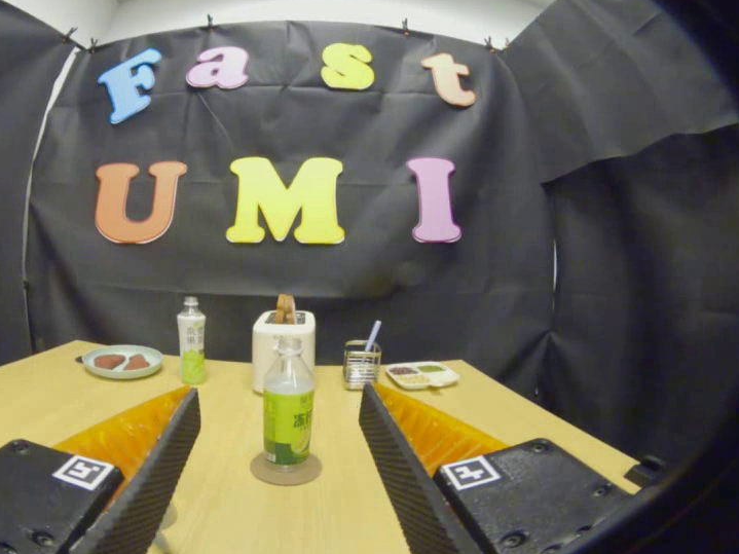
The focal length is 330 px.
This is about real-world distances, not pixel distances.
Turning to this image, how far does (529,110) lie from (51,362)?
5.442ft

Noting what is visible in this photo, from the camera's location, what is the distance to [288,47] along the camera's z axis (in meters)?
0.865

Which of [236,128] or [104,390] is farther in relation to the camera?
[236,128]

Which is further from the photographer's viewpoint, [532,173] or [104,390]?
[532,173]

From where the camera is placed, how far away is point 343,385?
2.338ft

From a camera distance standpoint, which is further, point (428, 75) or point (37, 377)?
point (428, 75)

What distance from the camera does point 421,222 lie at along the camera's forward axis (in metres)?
0.949

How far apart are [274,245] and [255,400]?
19.28 inches

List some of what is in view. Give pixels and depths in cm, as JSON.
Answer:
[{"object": "round coaster", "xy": [287, 478], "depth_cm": 33.6}, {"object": "bottle", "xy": [289, 415], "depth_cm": 34.9}]

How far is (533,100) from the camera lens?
2.869 ft

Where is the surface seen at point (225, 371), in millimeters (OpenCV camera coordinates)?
(-339, 274, 728)

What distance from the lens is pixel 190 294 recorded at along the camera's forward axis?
2.701 feet

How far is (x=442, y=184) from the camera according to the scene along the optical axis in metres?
0.953

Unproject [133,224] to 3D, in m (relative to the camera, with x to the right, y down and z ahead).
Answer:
(-0.679, -0.173, 0.775)

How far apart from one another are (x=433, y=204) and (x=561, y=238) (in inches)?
17.58

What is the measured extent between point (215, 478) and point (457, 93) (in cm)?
130.2

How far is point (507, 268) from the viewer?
96.4 cm

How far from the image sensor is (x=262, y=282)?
87.2cm
